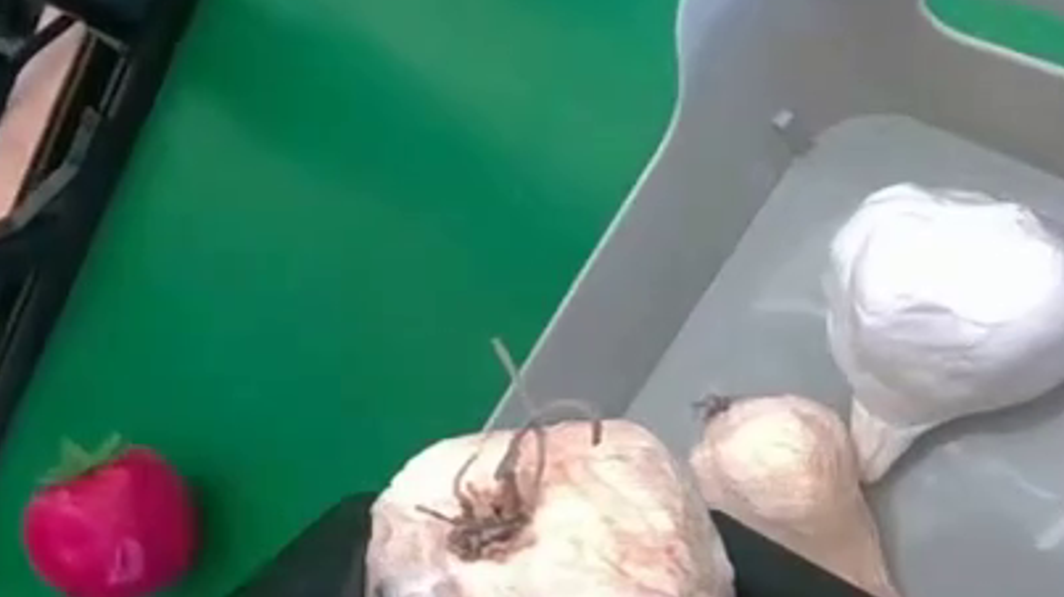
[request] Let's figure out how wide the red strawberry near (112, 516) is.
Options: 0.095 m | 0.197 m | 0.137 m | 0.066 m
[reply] 0.066 m
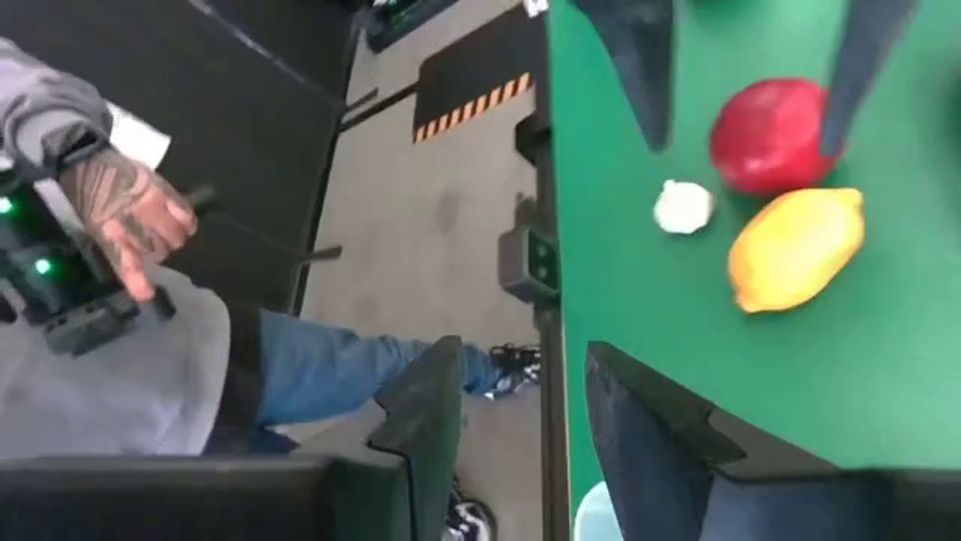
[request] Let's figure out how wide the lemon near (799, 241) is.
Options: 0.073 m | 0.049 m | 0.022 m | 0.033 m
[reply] 0.049 m
